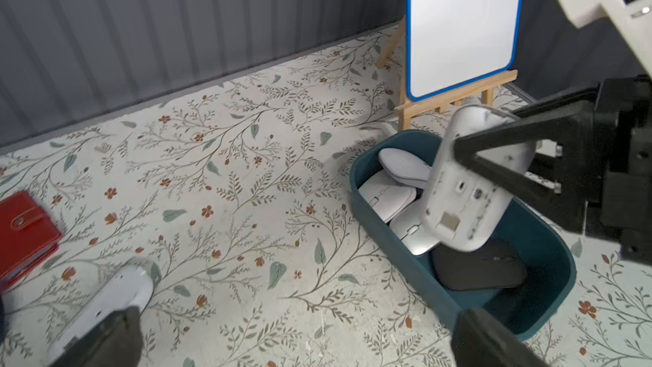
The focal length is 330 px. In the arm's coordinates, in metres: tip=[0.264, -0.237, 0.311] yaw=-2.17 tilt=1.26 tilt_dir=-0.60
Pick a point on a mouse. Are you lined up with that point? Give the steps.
Mouse: pixel (455, 221)
Spot straight below the gripper: below the picture
Gap right in the picture ~ 0.121 m
Gap up in the picture ~ 0.102 m
Picture right, in the arm's axes = (cos(yaw), sin(yaw)) = (cos(-2.17), sin(-2.17)) = (-0.564, -0.826)
Picture up, in the arm's axes = (-sin(yaw), cos(yaw)) = (0.826, -0.564)
Move = gap right * picture right + gap up * picture up = 0.121 * (-0.564, -0.826) + 0.102 * (0.826, -0.564) = (0.016, -0.157) m
Goal = tip + move = (0.264, -0.237) + (0.016, -0.157) = (0.280, -0.394) m
Length of the move = sqrt(0.016**2 + (-0.157)**2) = 0.158 m
Lined up (within 0.02 m)? 0.158 >= 0.02, so no
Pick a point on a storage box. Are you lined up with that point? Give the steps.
Storage box: pixel (549, 246)
Spot straight below the gripper: below the picture
Gap right in the picture ~ 0.296 m
Gap up in the picture ~ 0.155 m
Picture right, in the arm's axes = (cos(yaw), sin(yaw)) = (cos(-2.17), sin(-2.17)) = (-0.564, -0.826)
Picture up, in the arm's axes = (-sin(yaw), cos(yaw)) = (0.826, -0.564)
Move = gap right * picture right + gap up * picture up = 0.296 * (-0.564, -0.826) + 0.155 * (0.826, -0.564) = (-0.039, -0.332) m
Goal = tip + move = (0.264, -0.237) + (-0.039, -0.332) = (0.225, -0.569) m
Length of the move = sqrt((-0.039)**2 + (-0.332)**2) = 0.334 m
Lined up (within 0.02 m)? 0.334 >= 0.02, so no
